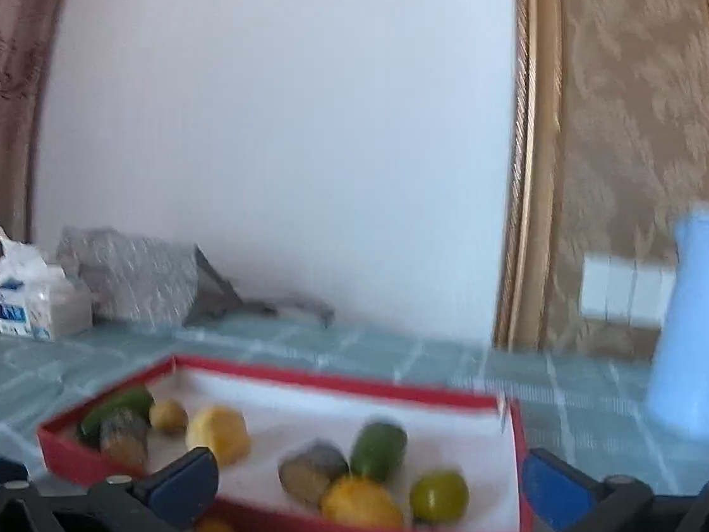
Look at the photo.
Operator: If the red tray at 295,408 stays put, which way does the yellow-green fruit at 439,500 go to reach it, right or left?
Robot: Left.
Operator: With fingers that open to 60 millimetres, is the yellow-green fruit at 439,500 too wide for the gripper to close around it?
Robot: No.
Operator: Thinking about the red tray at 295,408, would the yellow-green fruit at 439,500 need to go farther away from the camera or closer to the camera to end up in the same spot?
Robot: Farther.
